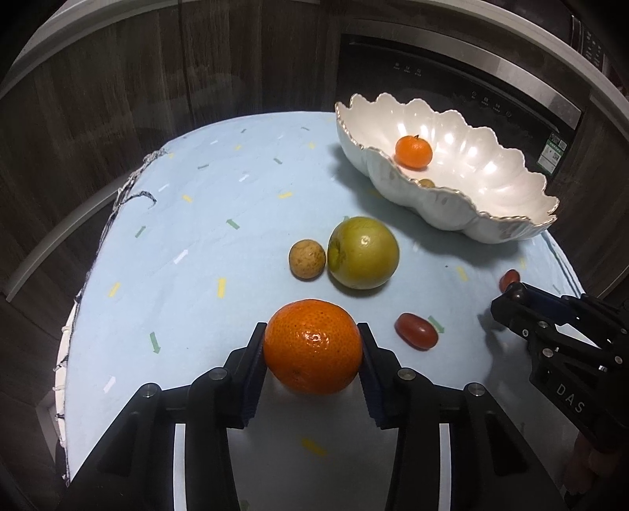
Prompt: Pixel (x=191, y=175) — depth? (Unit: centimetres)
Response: 23.9 cm.

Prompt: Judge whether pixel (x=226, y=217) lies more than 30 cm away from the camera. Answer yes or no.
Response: no

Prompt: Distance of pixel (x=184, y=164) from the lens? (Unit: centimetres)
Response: I'd estimate 25.3 cm.

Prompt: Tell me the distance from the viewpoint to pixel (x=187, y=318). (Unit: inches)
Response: Pixel (x=187, y=318) sits about 5.7 in away.

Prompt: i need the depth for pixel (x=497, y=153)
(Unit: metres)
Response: Estimated at 0.244 m.

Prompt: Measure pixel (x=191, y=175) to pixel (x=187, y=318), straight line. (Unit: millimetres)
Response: Somewhere around 177 mm.

